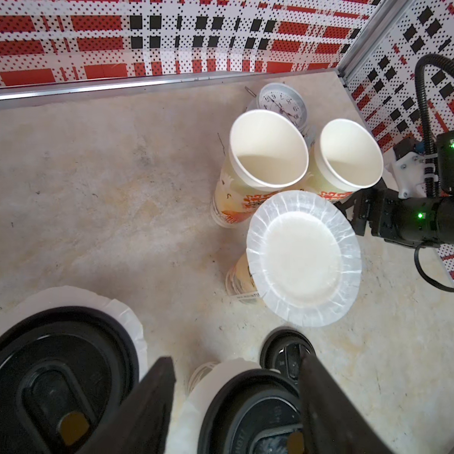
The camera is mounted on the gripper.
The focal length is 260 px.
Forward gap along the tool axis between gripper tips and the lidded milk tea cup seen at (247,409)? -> 0.036 meters
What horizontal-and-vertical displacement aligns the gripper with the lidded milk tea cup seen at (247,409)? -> right 0.008 meters, down 0.090 meters
